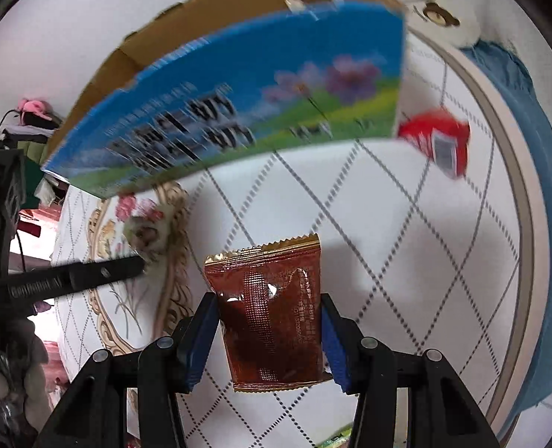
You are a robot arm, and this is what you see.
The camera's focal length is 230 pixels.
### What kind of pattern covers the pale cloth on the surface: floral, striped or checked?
Floral

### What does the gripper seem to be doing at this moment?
Picking up a brown packet

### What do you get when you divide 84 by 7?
Dividing 84 by 7 gives 12.

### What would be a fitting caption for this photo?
Robot gripper at a cluttered patterned tabletop

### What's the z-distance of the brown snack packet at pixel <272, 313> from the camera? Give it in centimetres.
10.4 centimeters

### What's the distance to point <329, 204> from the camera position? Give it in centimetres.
15.6 centimeters

